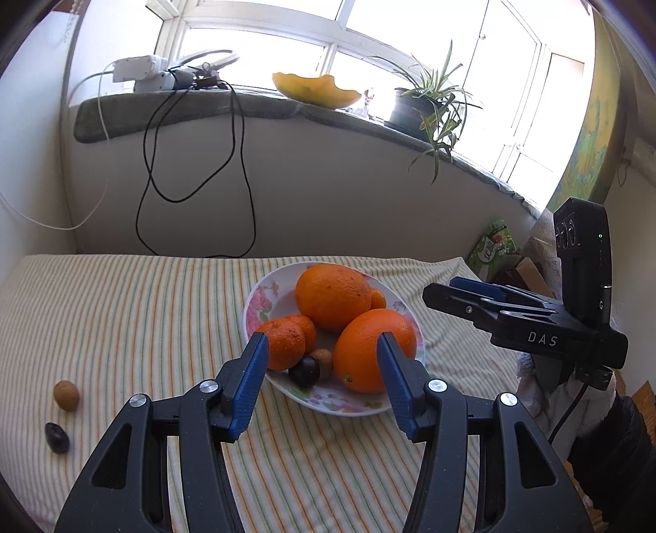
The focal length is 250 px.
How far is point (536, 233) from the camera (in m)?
0.843
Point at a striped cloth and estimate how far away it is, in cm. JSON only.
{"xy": [121, 326], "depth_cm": 18.0}
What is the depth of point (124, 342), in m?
0.170
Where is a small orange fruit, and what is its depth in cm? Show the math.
Pixel: (285, 335)
Edges: (275, 319), (290, 366)
Size in the image = √((290 − 275)² + (366 − 319)²) = 49 px
Actual size ≈ 3.5 cm
Depth = focal length × actual size ÷ size in the image = 250 × 3.5 ÷ 49 = 17.9 cm
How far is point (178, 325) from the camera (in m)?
0.207
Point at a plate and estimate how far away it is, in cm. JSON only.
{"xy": [269, 300], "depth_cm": 23.7}
